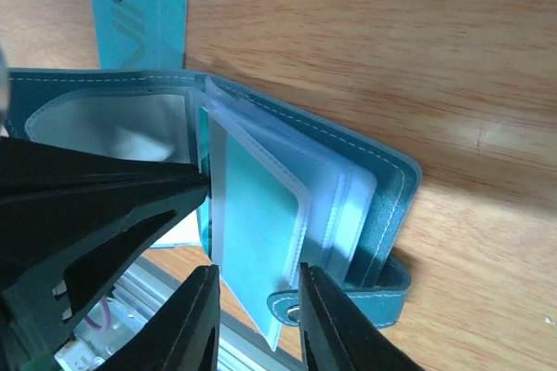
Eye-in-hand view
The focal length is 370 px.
[request] What's the distance from the claw tips to the card holder at (388, 275)? A rough figure will do.
[reply] 0.05 m
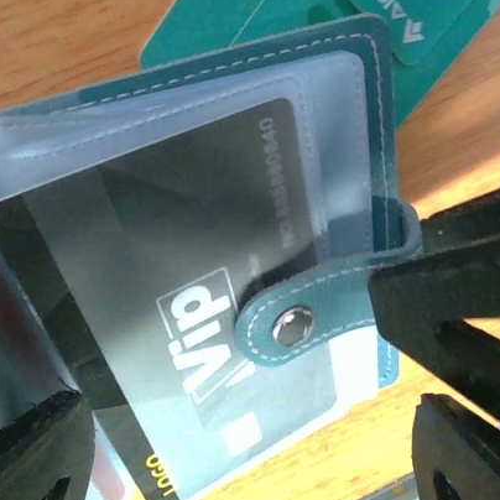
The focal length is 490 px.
[request] What's the distance from the claw tips to the thin card at (136, 254)? A rough figure will do.
[reply] 0.04 m
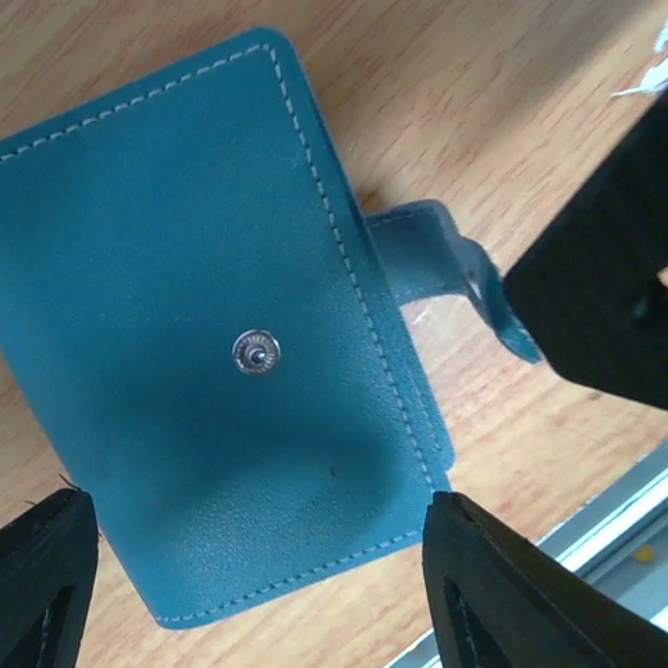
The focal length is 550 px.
[request] What's the distance from the claw tips to the card holder at (163, 253)? A rough figure will do.
[reply] 0.05 m
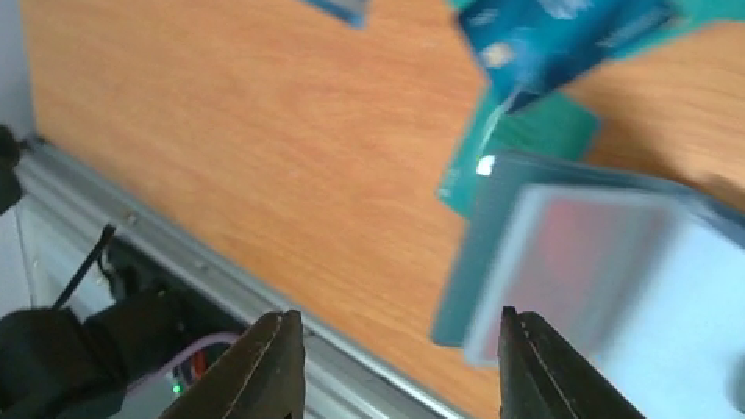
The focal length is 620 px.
[request] What's the distance from the claw tips to the teal card at (555, 128)? A rough figure will do.
[reply] 0.19 m
